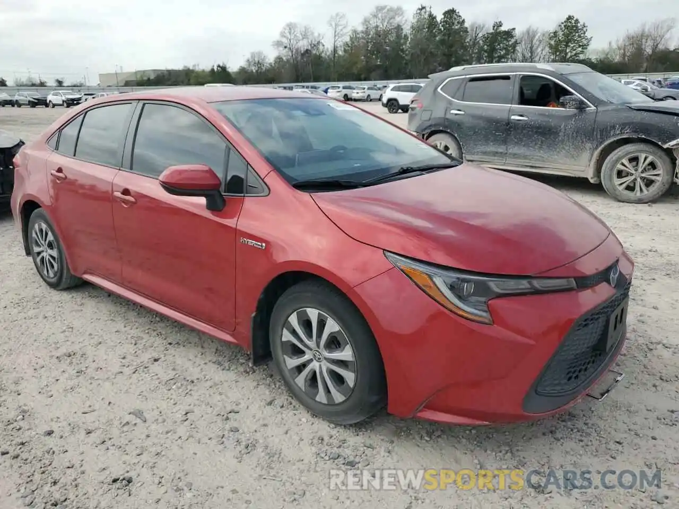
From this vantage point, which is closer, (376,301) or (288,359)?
(376,301)

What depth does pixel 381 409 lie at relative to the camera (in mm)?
2809

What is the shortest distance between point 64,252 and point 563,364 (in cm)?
361

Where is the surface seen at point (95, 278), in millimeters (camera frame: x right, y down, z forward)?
(-1757, 174, 3926)

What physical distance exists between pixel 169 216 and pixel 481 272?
1827 millimetres

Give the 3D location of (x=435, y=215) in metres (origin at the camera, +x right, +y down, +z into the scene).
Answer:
(0.43, -0.18, 2.46)

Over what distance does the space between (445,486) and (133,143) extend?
8.95ft

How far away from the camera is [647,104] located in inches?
276

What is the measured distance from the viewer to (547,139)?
24.5 feet

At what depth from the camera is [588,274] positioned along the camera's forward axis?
2.31 m

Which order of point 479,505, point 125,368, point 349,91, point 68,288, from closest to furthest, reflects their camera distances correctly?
point 479,505, point 125,368, point 68,288, point 349,91

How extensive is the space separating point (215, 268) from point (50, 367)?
129 cm

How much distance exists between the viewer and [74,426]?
2730 millimetres

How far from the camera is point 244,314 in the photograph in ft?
9.39

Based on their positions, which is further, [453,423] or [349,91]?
[349,91]

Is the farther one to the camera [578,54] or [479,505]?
[578,54]

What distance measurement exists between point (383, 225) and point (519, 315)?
0.68 metres

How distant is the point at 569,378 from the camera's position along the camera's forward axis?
7.64 feet

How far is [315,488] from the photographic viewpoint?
2307 millimetres

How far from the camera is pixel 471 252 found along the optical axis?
2.23 metres

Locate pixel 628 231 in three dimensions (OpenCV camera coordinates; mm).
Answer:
(3043, -243, 5750)

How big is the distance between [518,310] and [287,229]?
1111 millimetres

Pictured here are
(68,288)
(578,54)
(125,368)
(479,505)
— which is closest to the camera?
(479,505)
